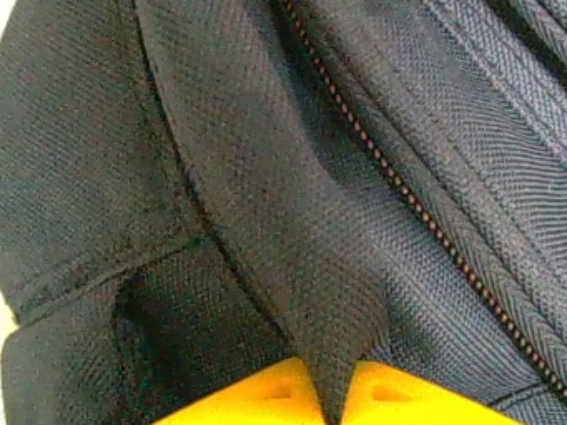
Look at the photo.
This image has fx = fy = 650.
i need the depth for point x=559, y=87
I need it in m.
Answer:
Roughly 0.095 m from the viewpoint.
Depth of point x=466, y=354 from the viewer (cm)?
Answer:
The depth is 9.5 cm.
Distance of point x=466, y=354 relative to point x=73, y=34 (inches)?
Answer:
That's roughly 3.3 in.
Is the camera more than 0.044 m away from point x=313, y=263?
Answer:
Yes.
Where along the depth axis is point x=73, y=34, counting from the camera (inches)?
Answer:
4.5 in.
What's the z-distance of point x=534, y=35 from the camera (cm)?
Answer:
It's roughly 9.3 cm from the lens.
